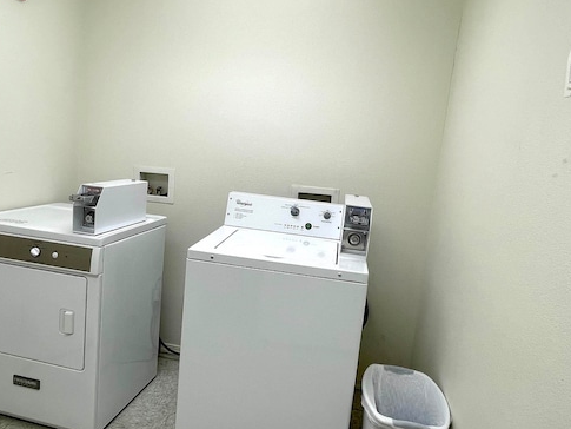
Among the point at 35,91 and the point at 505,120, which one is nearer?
the point at 505,120

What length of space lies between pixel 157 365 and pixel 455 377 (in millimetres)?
1613

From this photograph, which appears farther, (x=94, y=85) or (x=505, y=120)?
(x=94, y=85)

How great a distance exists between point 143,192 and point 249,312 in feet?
2.87

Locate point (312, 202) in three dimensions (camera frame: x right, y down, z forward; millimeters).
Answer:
(130, -61, 1969)

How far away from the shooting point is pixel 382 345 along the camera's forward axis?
2.31 meters

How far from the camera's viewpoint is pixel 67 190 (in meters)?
2.33

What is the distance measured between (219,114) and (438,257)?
1.38m

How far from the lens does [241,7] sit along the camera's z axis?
2.17 metres

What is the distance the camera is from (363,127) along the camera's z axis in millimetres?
2176

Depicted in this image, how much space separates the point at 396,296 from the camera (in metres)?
2.27

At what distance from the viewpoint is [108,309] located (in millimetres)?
1672

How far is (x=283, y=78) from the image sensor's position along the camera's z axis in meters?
2.19

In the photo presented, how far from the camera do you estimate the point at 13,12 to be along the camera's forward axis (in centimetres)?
179

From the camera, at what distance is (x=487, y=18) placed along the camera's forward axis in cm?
162

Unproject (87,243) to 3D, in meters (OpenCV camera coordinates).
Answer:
(-0.80, 0.12, 1.56)

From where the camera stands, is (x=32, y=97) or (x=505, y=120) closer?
(x=505, y=120)

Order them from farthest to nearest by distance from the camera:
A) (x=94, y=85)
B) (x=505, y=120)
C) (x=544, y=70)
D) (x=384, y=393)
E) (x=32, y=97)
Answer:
1. (x=94, y=85)
2. (x=32, y=97)
3. (x=384, y=393)
4. (x=505, y=120)
5. (x=544, y=70)

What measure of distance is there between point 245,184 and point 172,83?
0.72 meters

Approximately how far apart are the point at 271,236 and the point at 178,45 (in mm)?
1248

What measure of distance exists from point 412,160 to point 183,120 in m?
1.30

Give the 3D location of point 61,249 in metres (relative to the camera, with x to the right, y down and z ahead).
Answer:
(-0.91, 0.14, 1.58)

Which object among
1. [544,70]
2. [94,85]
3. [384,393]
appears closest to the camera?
[544,70]
